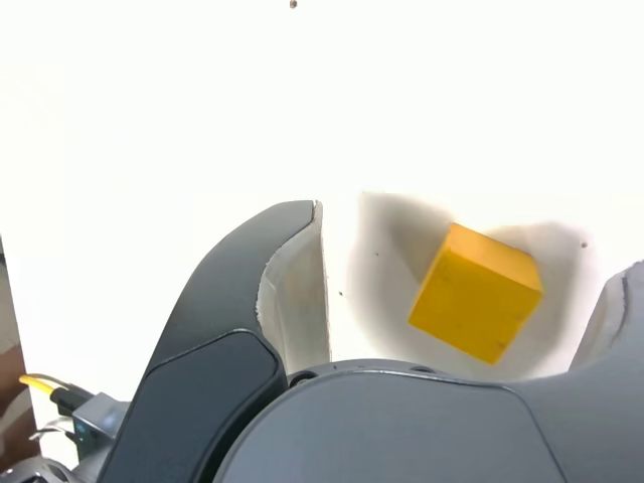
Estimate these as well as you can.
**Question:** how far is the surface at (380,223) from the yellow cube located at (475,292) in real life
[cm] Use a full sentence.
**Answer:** A straight line from the yellow cube located at (475,292) to the surface at (380,223) would be 6.4 centimetres long.

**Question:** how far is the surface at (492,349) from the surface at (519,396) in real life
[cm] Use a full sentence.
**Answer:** A straight line from the surface at (519,396) to the surface at (492,349) would be 11.4 centimetres long.

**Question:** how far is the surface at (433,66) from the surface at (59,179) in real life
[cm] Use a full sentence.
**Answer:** A straight line from the surface at (59,179) to the surface at (433,66) would be 27.0 centimetres long.

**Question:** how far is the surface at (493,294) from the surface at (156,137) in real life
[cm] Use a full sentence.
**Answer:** A straight line from the surface at (156,137) to the surface at (493,294) would be 20.7 centimetres long.

